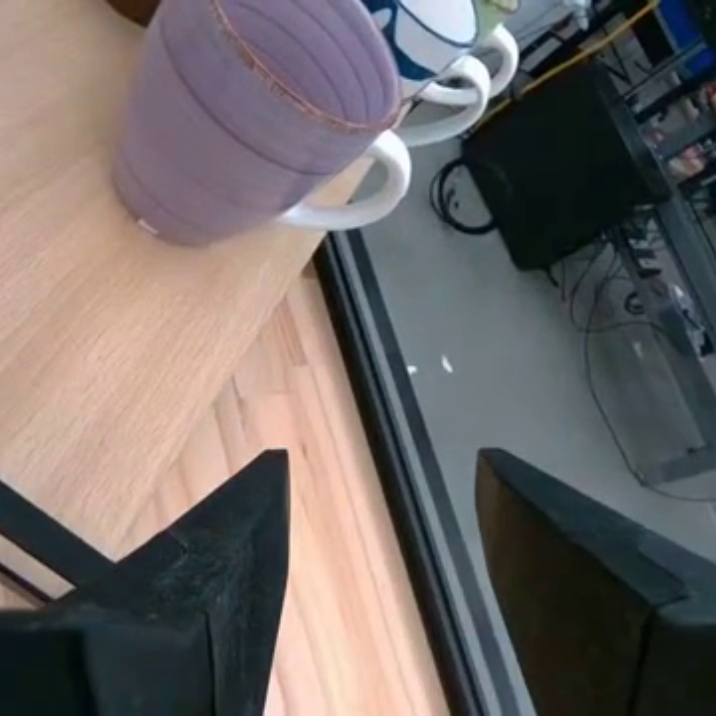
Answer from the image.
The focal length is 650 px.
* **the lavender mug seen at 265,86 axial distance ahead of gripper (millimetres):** 121
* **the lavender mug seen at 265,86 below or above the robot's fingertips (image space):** above
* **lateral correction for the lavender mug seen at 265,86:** left
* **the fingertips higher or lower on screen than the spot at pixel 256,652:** higher
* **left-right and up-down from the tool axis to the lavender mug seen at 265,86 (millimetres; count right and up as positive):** (-31, 66)
